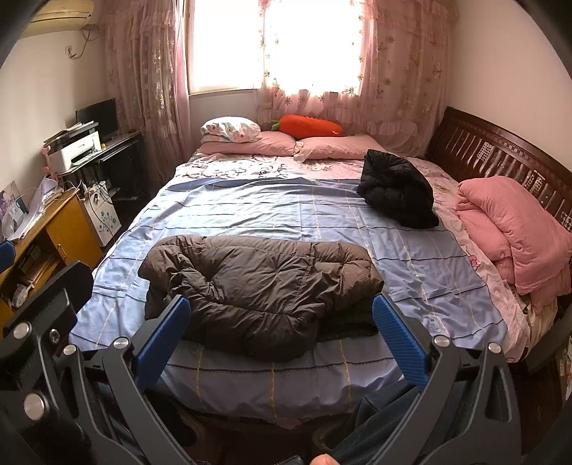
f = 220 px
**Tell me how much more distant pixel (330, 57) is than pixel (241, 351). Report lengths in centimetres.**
85 cm.

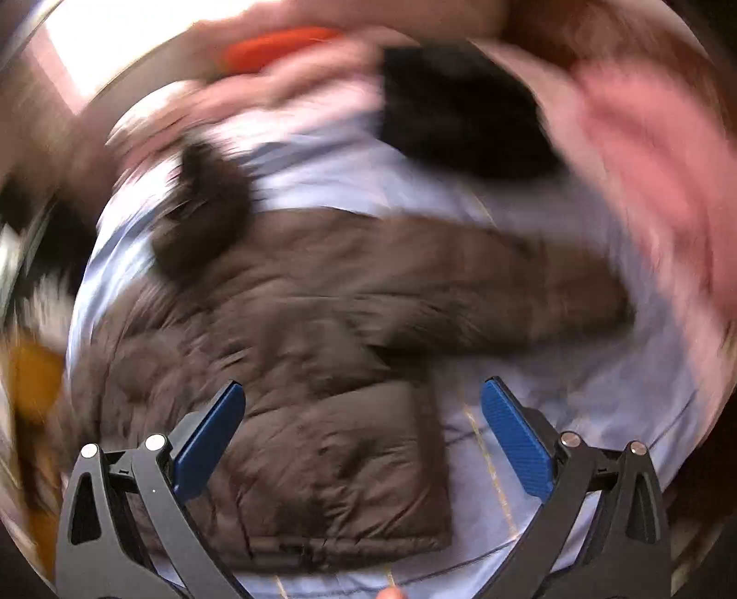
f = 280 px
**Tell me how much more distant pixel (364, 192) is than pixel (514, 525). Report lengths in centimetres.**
23 cm.

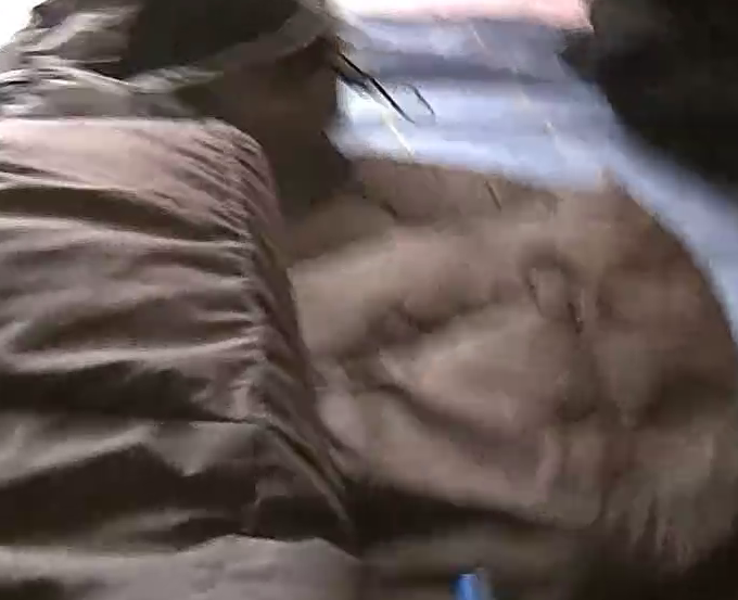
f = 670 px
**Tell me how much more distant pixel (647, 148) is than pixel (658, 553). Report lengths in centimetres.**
38 cm.

